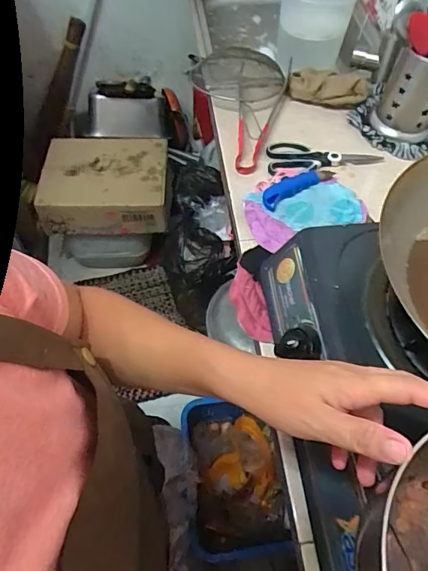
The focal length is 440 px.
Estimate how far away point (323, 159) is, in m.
0.746
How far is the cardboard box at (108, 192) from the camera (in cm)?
139.3
